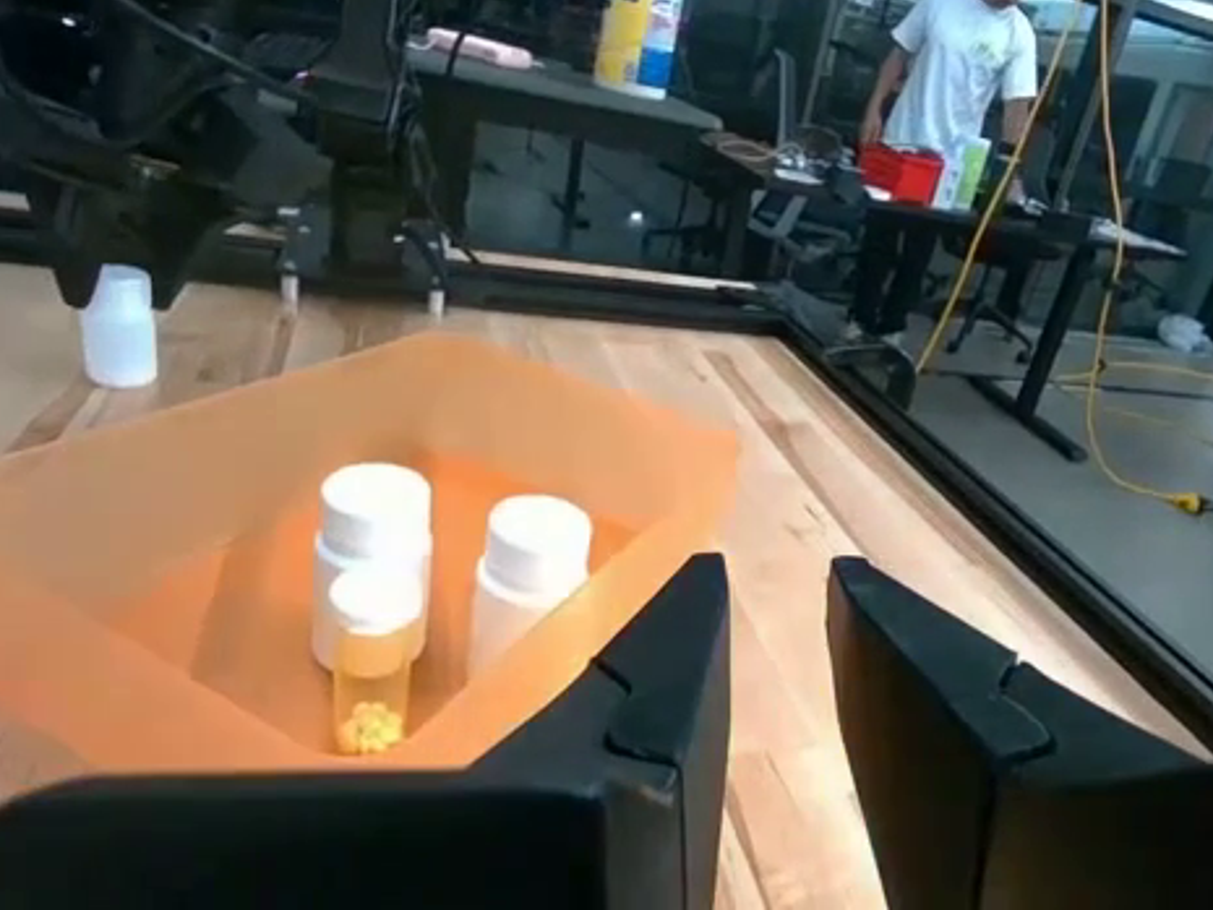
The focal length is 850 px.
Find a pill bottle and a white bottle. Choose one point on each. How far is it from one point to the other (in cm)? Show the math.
Pill bottle: at (376, 494), depth ≈ 28.1 cm
White bottle: at (116, 319), depth ≈ 44.3 cm
Gap in the image plane ≈ 21.9 cm
Depth gap = 44.3 - 28.1 = 16.2 cm
Distance = sqrt(gap in the image plane^2 + depth gap^2) = sqrt(21.9^2 + 16.2^2) = 27.2 cm
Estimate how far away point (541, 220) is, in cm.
343.1
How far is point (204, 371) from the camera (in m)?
0.49
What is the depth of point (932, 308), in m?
3.58
